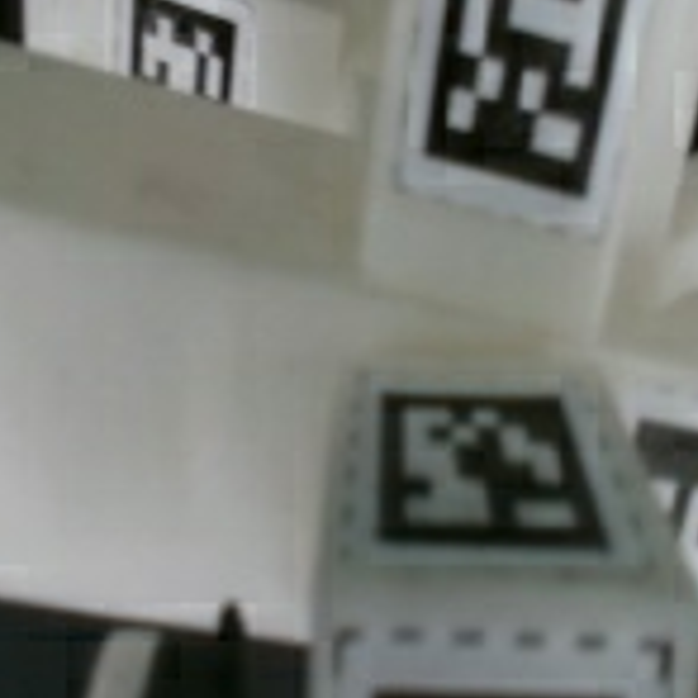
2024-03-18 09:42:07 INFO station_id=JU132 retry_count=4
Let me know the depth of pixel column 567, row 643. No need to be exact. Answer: Approx. 61 millimeters
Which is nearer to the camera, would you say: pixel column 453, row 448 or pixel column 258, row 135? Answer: Pixel column 453, row 448
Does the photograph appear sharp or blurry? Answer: It appears blurry.
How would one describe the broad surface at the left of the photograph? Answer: A plain, off-white surface.
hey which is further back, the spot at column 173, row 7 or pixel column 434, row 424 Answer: The spot at column 173, row 7
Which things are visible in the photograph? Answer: Several black-and-white square-patterned markers, a pale box-like object bearing one of them, off-white surfaces and dark shapes along the bottom edge are visible.
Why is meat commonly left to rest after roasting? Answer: Resting allows the meat to retain more of its juices when it is carved.
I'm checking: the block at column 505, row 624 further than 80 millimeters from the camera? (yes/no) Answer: No
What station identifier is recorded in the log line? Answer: The recorded station identifier is JU132.
